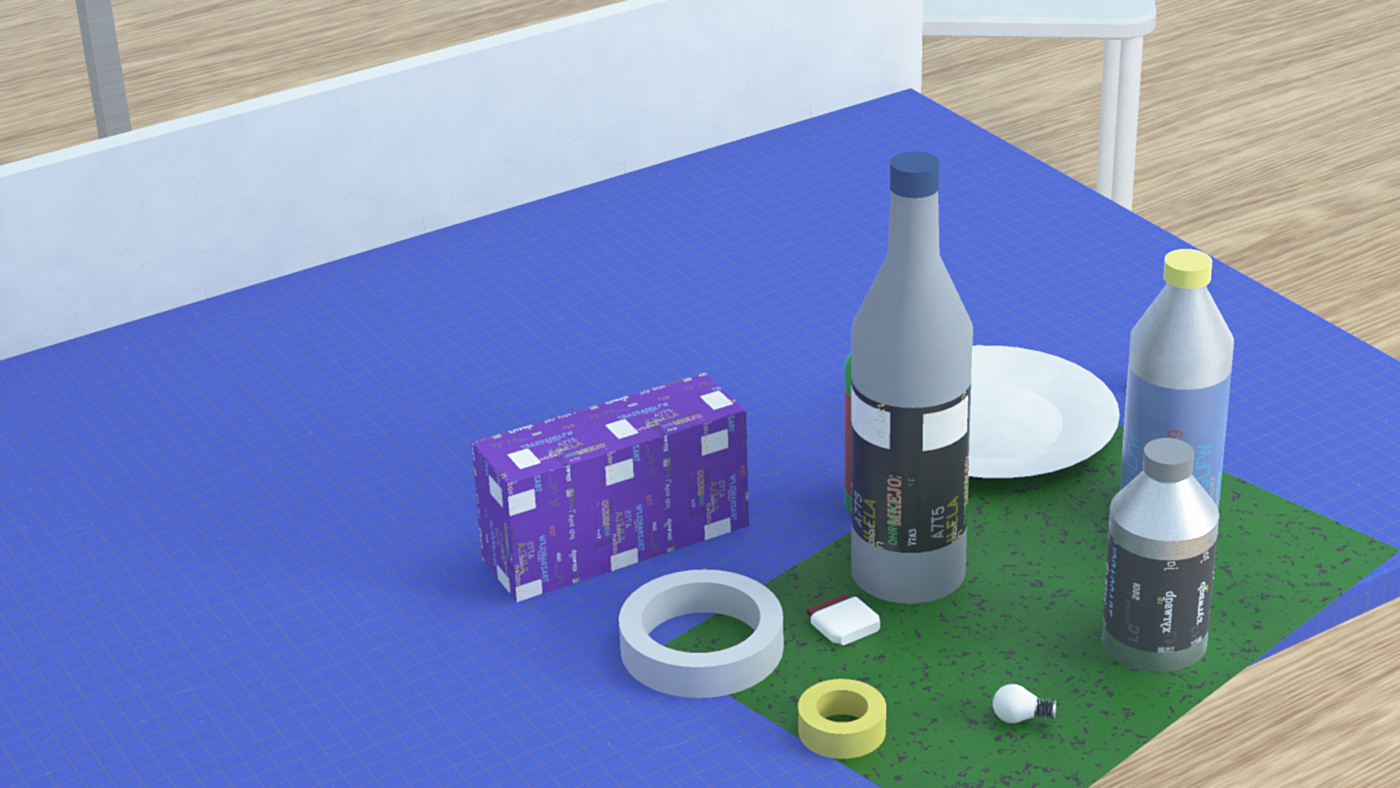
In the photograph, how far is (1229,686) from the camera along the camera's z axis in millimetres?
2719

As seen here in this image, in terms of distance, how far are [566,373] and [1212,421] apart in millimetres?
508

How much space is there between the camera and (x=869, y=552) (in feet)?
5.30

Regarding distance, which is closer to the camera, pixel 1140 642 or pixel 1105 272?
pixel 1140 642

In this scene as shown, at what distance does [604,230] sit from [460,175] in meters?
0.13

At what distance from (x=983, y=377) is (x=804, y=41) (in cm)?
49.9

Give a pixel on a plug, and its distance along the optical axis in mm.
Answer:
(844,619), 1592 mm

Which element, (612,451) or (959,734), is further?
(612,451)

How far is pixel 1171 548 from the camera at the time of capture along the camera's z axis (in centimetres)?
150.2

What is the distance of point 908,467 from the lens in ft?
5.14

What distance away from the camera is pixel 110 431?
1.84m

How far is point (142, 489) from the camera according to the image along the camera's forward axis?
5.796 ft

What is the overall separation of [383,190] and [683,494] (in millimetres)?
524

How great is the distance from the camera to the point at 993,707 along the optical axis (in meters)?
1.51

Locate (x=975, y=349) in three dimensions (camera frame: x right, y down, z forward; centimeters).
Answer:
(20.8, -3.4, 187.3)

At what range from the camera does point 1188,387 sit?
1.62m

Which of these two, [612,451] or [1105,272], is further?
[1105,272]

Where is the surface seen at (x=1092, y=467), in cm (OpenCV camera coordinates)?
(27.8, 5.2, 175.3)
